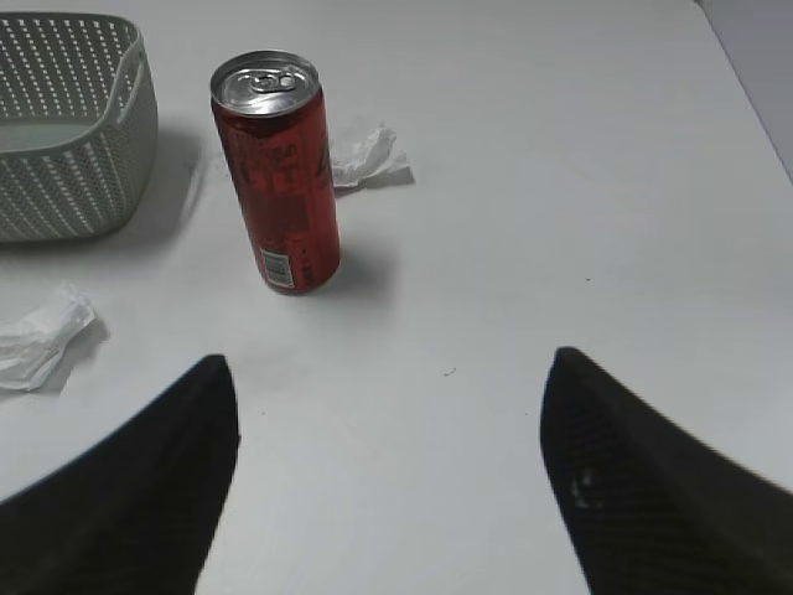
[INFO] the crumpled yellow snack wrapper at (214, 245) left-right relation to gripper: Not in view.
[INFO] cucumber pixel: Not visible.
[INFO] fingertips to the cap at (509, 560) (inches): Cap not visible.
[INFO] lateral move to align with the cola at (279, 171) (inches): left 2.2
